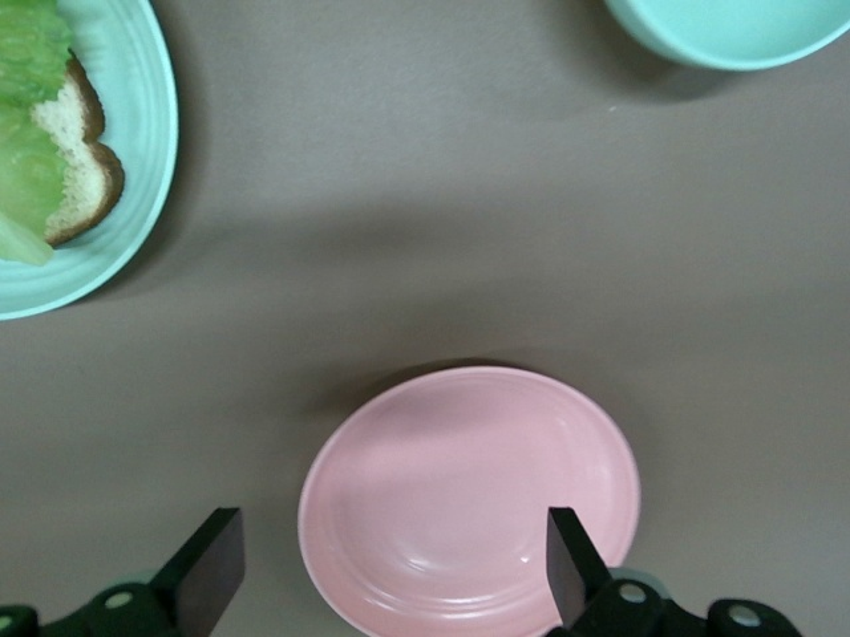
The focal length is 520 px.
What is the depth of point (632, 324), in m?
0.30
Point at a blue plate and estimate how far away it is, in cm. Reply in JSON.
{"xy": [120, 43], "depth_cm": 22.3}
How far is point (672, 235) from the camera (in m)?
0.28
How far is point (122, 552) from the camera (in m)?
0.31
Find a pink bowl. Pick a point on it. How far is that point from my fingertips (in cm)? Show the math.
Where the fingertips would meet: pixel (396, 518), depth: about 16.4 cm
Pink bowl: pixel (429, 494), depth: about 31.5 cm
Ahead = object depth - fingertip depth = 31.5 - 16.4 = 15.1 cm
Right of the fingertips: about 1.1 cm
Down from the fingertips: about 4.2 cm
Straight-line distance = sqrt(ahead^2 + right^2 + down^2) = sqrt(15.1^2 + 1.1^2 + 4.2^2) = 15.7 cm
